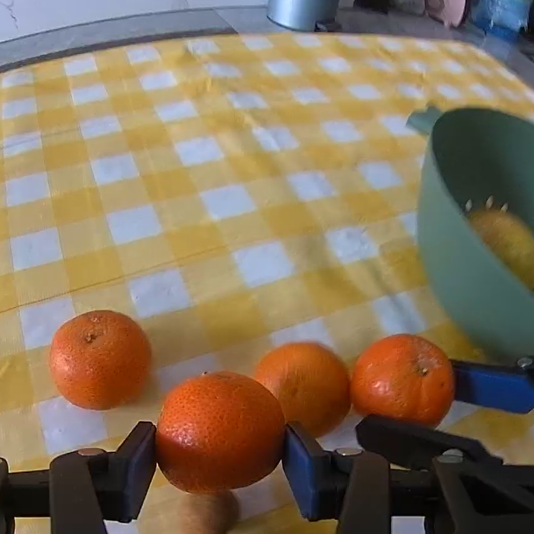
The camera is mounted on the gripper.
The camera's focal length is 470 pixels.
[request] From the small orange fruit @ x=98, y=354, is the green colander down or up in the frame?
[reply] Up.
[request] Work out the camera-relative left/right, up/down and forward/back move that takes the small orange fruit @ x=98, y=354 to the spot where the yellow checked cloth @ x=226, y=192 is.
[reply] Right 5.6cm / up 10.1cm / forward 10.7cm.
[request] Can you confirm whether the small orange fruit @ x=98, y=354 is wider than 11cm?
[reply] Nope.
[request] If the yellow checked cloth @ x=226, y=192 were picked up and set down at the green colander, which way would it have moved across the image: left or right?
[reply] Right.
